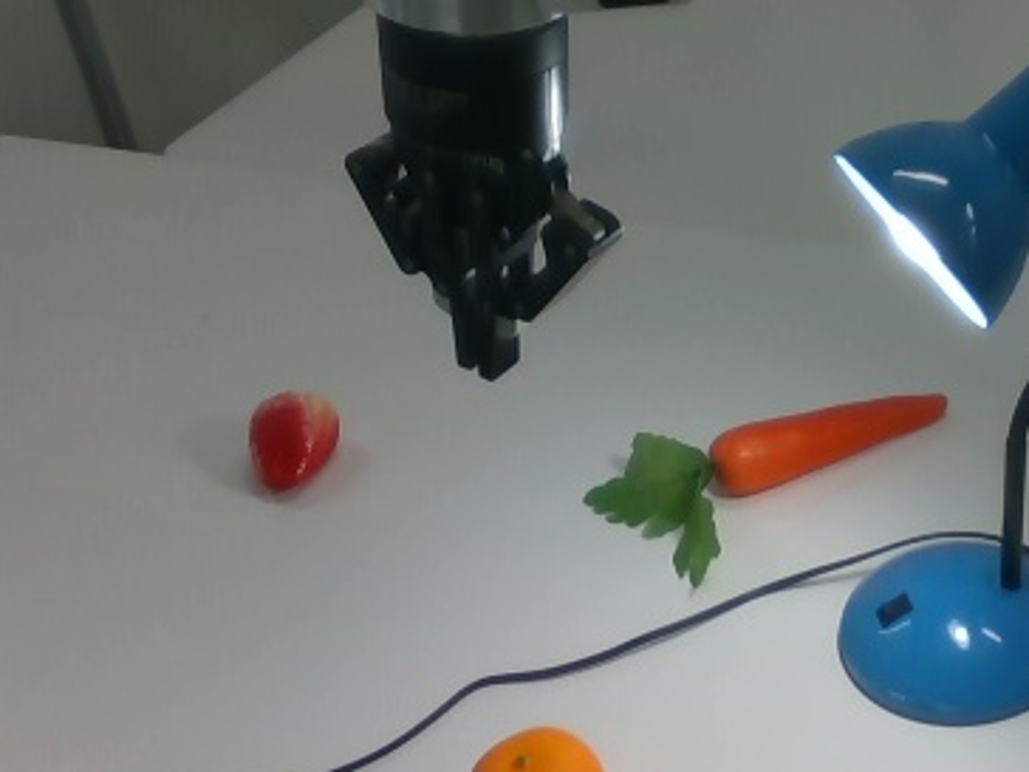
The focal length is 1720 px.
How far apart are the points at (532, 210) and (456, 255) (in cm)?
5.5
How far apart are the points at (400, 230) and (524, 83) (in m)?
0.116
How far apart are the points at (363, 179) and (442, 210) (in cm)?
4.8
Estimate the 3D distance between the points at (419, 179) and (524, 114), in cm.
6.7
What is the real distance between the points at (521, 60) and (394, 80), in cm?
5.2
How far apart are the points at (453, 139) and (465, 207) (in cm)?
4.4
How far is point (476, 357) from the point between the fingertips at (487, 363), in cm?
0.6
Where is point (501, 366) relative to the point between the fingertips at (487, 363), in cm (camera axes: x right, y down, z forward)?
0.8, 0.1, -1.5
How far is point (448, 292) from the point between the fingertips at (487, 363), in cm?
4.4
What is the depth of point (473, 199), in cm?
69.9
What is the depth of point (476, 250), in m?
0.716
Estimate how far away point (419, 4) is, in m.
0.630
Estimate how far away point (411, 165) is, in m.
0.721
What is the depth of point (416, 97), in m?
0.662
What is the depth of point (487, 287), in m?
0.731
